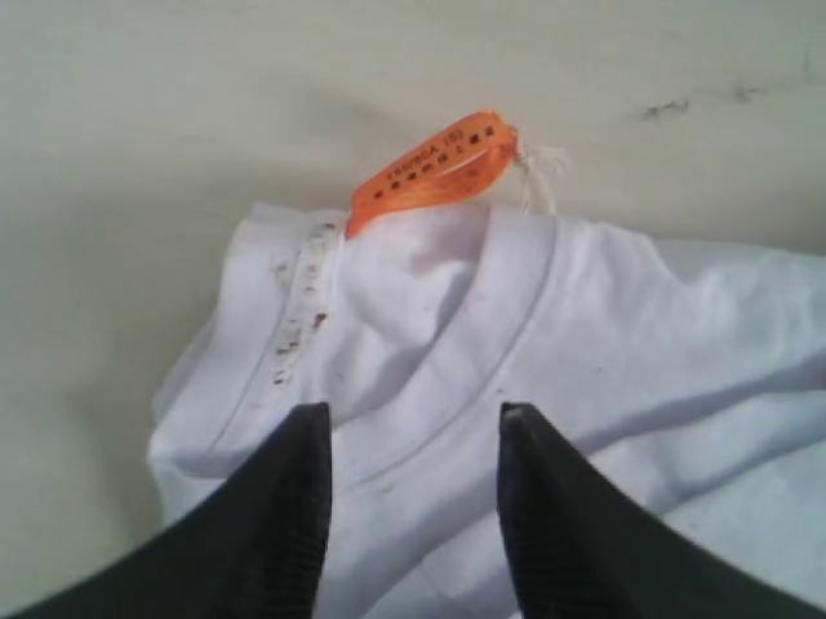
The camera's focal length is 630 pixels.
lateral gap from the jaws to the orange tag at pixel (431, 167): Right: 0.003 m
Vertical fingertip aim correction toward the orange tag at pixel (431, 167) (wrist cam): Up
distance from camera to the orange tag at pixel (431, 167): 0.152 m
